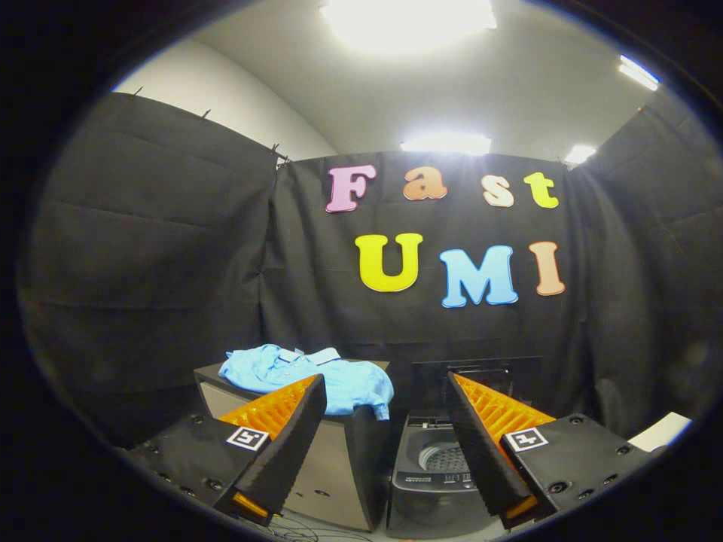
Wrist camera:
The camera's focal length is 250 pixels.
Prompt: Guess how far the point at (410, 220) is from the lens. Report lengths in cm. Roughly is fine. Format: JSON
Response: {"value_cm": 119}

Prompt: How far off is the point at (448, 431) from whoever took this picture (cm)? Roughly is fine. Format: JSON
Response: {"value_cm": 49}

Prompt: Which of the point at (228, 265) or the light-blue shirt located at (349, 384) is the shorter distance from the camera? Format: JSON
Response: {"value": "light-blue shirt located at (349, 384)"}

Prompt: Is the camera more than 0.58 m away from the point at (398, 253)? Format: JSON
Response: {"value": true}

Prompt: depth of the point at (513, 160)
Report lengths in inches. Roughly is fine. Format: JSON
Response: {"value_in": 44}

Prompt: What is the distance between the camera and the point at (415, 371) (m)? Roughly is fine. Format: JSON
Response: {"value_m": 0.55}

